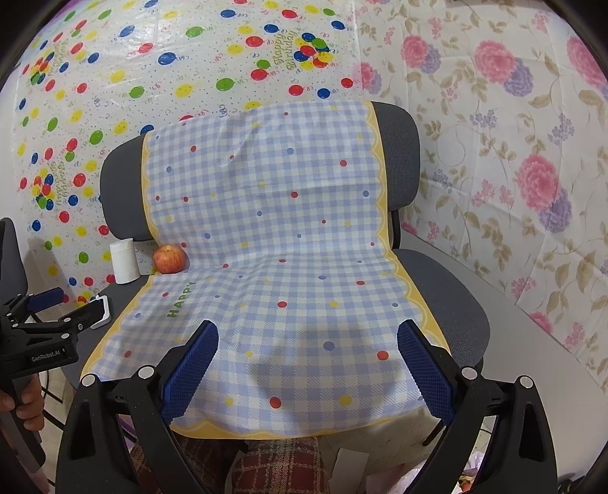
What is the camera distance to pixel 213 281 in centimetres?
45.2

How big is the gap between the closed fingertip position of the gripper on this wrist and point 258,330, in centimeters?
22.1

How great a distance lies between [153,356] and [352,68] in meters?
0.98

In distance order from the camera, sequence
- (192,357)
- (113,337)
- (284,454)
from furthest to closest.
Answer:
(113,337) > (284,454) > (192,357)

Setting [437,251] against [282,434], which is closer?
[282,434]

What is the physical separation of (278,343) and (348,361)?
0.323ft

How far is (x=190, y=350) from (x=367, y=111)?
57.3cm

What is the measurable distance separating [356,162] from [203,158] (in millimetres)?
341

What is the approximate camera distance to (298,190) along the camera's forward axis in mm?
503

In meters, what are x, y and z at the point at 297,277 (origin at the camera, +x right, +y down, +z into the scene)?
(-0.017, 0.035, 0.452)

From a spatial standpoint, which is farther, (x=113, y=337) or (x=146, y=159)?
(x=146, y=159)

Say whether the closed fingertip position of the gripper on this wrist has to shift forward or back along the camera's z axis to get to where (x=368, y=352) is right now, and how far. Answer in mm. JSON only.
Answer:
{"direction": "forward", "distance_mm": 161}

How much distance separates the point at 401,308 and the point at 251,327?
9.38 inches

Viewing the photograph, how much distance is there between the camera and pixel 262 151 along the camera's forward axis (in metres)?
0.47

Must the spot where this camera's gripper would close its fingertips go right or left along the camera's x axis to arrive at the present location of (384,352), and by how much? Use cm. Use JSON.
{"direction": "right", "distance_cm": 10.4}

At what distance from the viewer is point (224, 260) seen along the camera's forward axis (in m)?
0.55

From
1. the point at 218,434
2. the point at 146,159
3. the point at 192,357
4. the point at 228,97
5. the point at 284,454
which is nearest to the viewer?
the point at 192,357

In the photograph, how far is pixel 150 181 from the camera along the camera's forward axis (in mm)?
458

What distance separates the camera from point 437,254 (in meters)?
0.62

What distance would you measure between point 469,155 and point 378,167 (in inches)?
9.43

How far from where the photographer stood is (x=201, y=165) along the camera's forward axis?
0.45 meters

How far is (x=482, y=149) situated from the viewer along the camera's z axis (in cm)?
38.1

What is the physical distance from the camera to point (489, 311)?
46.4cm

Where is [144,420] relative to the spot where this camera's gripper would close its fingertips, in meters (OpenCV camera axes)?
(-0.049, 0.011, -0.085)

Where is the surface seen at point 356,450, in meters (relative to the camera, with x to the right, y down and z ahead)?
(0.144, 0.553, 0.499)

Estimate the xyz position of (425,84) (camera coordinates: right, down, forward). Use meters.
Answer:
(0.324, -0.478, 0.444)

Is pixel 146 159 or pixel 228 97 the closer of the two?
pixel 146 159
